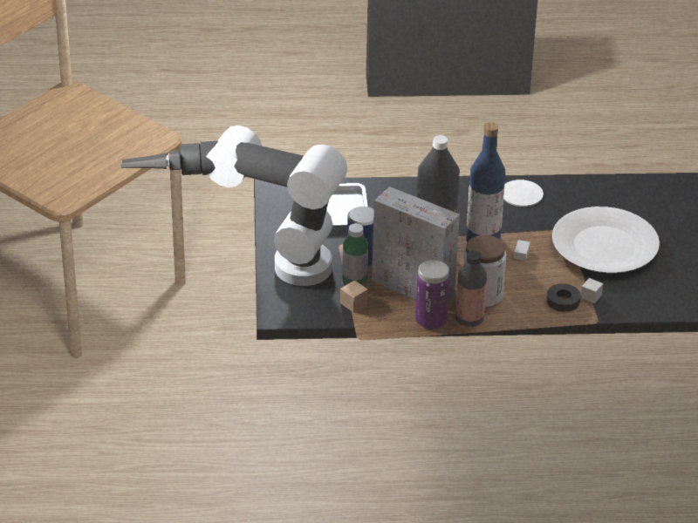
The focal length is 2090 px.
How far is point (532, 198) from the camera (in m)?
4.69
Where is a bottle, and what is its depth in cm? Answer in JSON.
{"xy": [355, 255], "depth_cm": 439.2}
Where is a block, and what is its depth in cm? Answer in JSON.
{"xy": [522, 250], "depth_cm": 451.5}
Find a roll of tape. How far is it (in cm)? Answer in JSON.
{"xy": [563, 302], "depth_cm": 437.8}
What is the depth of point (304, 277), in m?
4.42
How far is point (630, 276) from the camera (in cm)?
448.1
